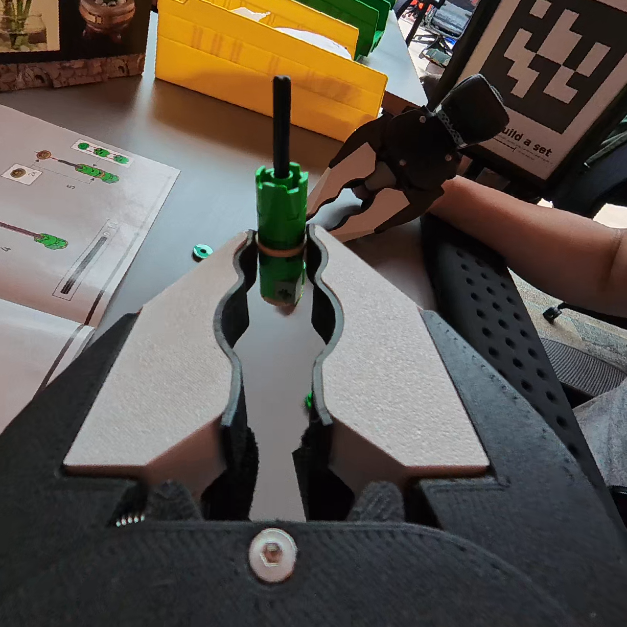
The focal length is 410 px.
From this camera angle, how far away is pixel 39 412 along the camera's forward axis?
0.071 meters

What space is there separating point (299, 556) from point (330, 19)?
72.2 cm

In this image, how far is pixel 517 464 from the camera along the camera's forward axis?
0.069 m

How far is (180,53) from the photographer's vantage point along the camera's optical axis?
0.439 metres

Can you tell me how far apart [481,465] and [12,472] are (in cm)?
7.2

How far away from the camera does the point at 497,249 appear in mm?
468

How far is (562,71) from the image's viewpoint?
1.841ft

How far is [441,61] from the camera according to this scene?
4.078m

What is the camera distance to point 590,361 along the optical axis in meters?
0.638

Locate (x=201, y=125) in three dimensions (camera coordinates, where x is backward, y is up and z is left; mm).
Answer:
(-434, 215, 129)

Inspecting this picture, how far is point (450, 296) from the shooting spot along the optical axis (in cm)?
38.3

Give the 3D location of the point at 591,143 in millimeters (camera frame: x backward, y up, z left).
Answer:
(-593, 248, -391)

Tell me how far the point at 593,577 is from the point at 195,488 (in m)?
0.058

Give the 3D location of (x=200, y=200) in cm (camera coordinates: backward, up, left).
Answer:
(-35.1, 10.4, 10.3)

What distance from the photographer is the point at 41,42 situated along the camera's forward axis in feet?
1.072
